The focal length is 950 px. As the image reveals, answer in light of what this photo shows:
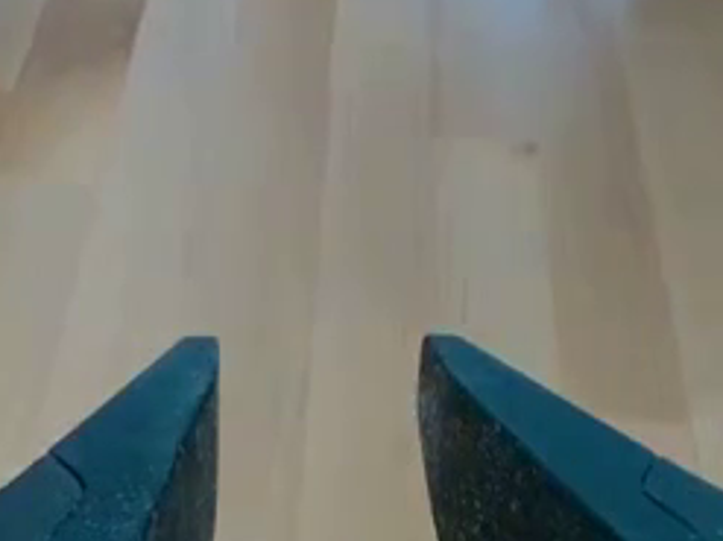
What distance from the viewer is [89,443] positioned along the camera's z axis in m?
0.075

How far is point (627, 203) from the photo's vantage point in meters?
0.432

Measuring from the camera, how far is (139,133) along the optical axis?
40.6 cm

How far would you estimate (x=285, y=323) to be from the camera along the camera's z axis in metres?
0.366

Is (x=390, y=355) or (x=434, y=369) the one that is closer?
(x=434, y=369)

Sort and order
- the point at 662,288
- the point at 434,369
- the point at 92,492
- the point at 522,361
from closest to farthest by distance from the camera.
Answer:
the point at 92,492, the point at 434,369, the point at 522,361, the point at 662,288

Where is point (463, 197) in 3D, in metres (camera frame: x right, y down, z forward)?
(0.042, -0.032, 0.417)

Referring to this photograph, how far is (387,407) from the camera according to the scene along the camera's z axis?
354 mm

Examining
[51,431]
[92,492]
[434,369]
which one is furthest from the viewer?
[51,431]

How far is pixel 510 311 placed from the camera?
15.27 inches

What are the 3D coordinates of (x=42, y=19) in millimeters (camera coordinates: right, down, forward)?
(-154, -121, 435)

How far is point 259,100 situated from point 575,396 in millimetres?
185

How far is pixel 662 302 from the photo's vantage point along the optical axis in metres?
0.405

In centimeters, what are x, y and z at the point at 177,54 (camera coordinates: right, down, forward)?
(-8.8, -10.3, 43.7)

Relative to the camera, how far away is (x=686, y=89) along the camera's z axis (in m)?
0.482

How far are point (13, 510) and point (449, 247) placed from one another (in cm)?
34.3

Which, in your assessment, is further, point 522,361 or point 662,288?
point 662,288

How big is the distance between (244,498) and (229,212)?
12.2 cm

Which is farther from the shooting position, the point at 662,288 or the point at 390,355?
the point at 662,288

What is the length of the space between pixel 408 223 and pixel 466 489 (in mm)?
314

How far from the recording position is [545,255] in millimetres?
408

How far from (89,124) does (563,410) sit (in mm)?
352

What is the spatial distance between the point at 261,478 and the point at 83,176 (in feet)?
0.490
